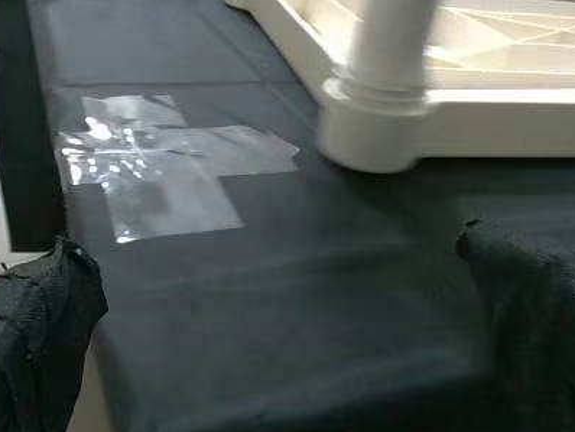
Question: From where the camera stands, is the point at [289, 416] or the point at [549, 400] closer?
Answer: The point at [549, 400]

Question: Which one is less deep in the scene, the point at [262, 143] or the point at [403, 364]?
Answer: The point at [403, 364]

Question: How far back from the lens is the point at [42, 23]?
Answer: 42.9 centimetres

